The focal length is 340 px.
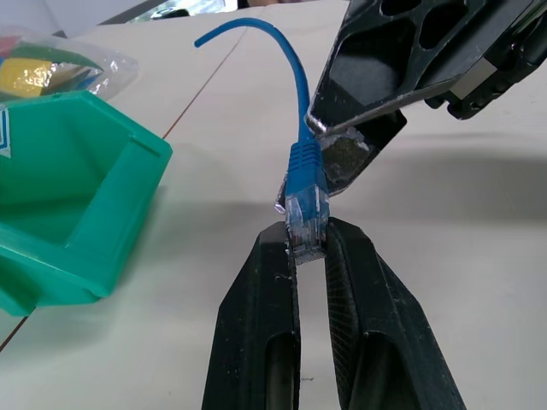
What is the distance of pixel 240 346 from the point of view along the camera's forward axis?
0.194 feet

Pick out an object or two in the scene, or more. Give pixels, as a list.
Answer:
- blue cable (302, 102)

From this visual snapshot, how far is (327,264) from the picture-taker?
86mm

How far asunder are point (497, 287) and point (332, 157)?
0.11m

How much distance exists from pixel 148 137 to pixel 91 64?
24.0 cm

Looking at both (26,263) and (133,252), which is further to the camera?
(133,252)

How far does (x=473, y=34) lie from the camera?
0.250ft

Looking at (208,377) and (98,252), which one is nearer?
(208,377)

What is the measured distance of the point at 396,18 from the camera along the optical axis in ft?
0.26

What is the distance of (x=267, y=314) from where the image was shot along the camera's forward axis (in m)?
0.06

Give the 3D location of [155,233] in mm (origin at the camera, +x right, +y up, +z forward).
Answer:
(-77, -18, 220)

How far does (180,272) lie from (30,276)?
7.2 cm

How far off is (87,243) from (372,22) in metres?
0.15

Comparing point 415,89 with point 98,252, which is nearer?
point 415,89

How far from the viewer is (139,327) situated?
6.79 inches

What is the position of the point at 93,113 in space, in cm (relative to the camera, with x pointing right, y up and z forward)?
(-11.2, 5.8, 20.9)

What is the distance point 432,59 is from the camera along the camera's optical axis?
78mm

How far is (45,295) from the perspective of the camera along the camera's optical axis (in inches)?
6.78
